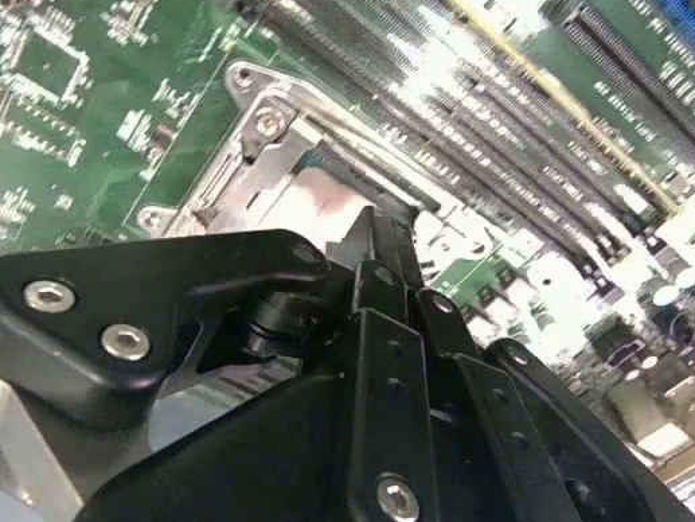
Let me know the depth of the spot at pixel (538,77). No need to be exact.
approximately 15 cm

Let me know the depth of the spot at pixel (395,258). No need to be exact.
approximately 14 cm

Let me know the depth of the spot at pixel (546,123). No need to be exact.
approximately 16 cm

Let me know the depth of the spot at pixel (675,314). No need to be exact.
approximately 20 cm

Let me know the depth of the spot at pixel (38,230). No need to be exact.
approximately 18 cm

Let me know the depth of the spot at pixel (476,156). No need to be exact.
approximately 17 cm

